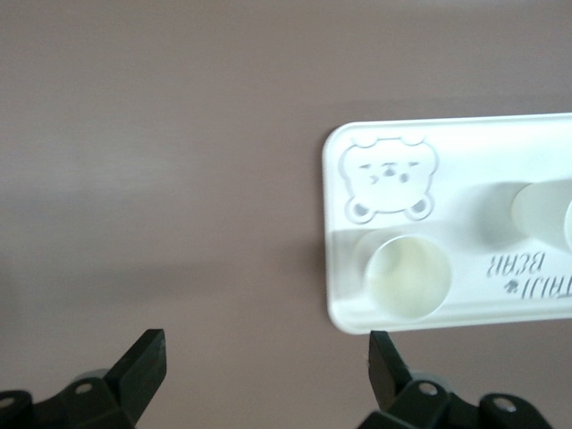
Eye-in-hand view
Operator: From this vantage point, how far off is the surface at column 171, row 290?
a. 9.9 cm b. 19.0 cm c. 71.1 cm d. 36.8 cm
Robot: d
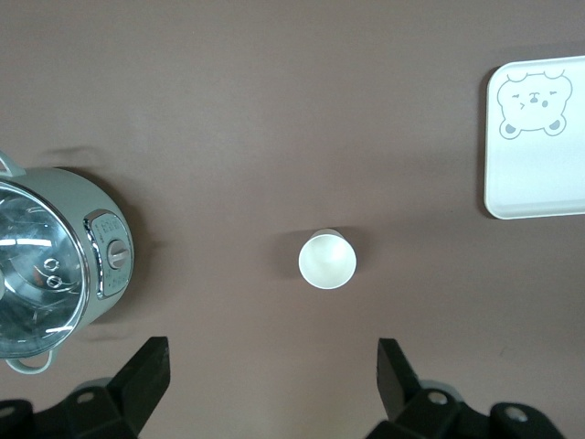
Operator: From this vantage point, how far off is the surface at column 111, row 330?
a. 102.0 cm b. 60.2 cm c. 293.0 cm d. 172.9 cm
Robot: b
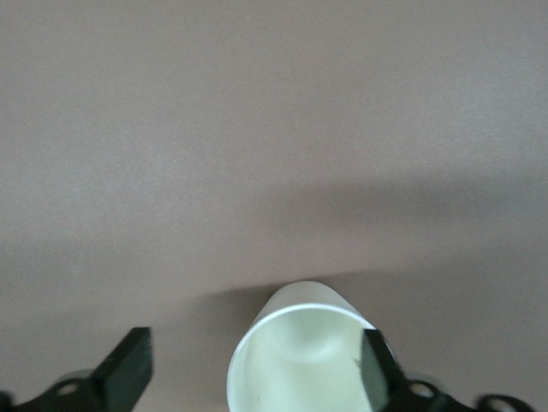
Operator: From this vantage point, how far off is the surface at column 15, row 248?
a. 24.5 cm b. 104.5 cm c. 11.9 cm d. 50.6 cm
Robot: a
